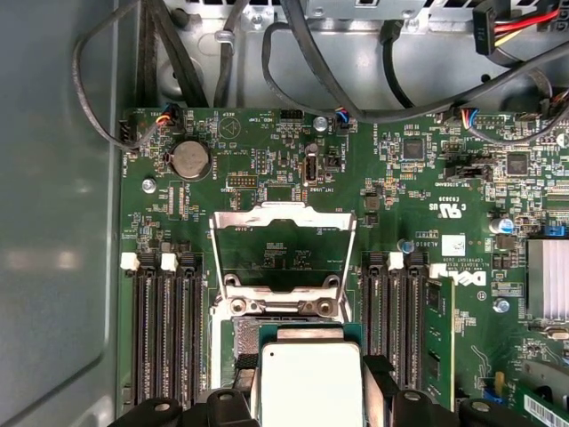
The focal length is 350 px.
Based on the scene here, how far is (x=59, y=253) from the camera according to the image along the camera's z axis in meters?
0.15

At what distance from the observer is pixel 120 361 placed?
0.19m

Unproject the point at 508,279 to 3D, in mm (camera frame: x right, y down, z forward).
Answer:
(123, 34, 192)

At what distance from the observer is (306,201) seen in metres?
0.19

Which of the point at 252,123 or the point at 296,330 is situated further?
the point at 252,123

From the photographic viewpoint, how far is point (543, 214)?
0.19 meters

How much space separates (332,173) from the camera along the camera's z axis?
194mm

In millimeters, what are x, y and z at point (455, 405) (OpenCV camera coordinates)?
(89, 98, 182)

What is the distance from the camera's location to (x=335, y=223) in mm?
191

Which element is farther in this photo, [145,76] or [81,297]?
[145,76]

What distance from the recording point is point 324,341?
136 millimetres

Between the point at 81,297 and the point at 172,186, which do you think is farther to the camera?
the point at 172,186

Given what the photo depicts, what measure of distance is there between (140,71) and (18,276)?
14.0 cm

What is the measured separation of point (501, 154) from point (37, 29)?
22.7cm

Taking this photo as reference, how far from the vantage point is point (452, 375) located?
0.518 ft

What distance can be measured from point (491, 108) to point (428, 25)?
6.3cm

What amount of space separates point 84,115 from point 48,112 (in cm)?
2.6

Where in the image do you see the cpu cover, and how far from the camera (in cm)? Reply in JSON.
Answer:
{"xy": [284, 214], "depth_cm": 19.0}
